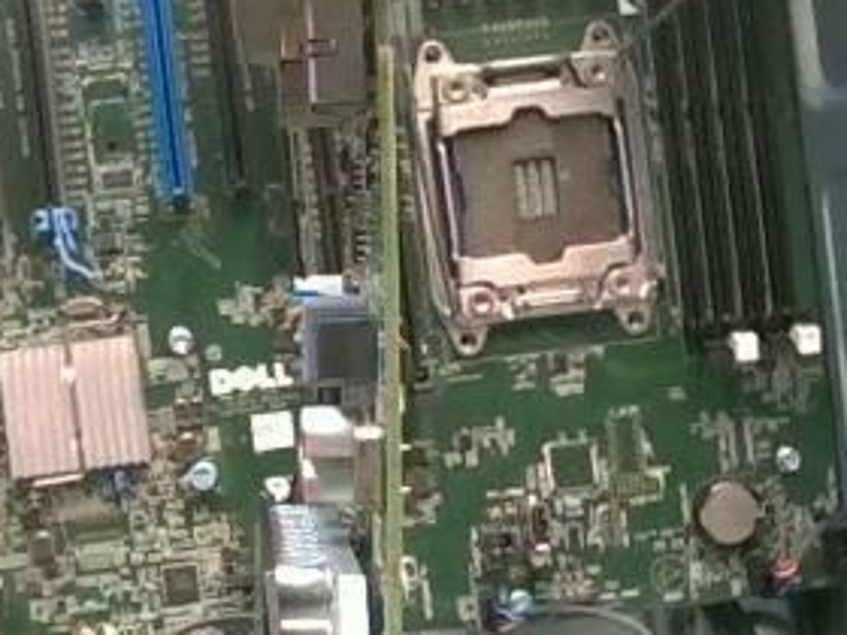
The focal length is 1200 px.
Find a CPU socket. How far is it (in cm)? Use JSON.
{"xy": [533, 201], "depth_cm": 38.9}
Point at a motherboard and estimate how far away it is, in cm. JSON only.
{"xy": [119, 252], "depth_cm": 38.8}
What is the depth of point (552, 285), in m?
0.388
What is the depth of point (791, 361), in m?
0.394
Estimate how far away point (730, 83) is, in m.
0.391
